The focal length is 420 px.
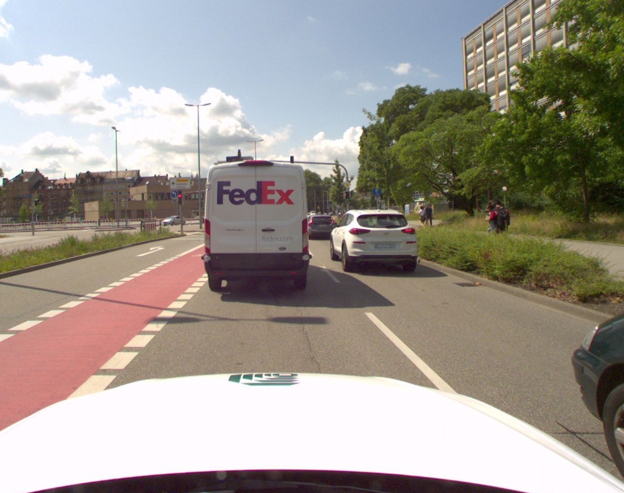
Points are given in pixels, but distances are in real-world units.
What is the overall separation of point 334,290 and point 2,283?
746 cm

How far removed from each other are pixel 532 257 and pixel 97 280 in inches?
371

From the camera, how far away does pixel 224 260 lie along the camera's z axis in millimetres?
7668

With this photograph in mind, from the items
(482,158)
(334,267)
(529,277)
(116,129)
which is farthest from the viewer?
(116,129)

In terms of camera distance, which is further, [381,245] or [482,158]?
[482,158]

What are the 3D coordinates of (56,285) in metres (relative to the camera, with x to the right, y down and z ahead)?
(-5.62, 0.86, 8.70)

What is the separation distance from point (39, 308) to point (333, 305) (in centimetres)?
496

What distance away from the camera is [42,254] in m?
13.0

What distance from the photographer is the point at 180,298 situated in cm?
759

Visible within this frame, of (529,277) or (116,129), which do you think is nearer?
(529,277)

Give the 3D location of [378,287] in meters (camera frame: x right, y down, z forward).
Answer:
(1.31, 0.81, 9.14)

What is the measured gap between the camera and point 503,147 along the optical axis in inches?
711

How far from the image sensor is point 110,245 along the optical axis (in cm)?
1708

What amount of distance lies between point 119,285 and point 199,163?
33.7 m

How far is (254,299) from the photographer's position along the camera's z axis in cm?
766

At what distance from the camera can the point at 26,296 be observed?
24.4 feet

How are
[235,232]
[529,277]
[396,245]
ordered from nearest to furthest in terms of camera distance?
[235,232]
[529,277]
[396,245]

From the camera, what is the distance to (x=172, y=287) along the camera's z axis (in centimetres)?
875

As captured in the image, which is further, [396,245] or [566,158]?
[566,158]

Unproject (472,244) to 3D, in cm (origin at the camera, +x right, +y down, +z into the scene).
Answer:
(375, -9, 1072)

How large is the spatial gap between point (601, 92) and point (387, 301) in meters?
4.35

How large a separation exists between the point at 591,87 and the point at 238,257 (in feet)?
19.7

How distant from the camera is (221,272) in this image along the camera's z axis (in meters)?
7.59
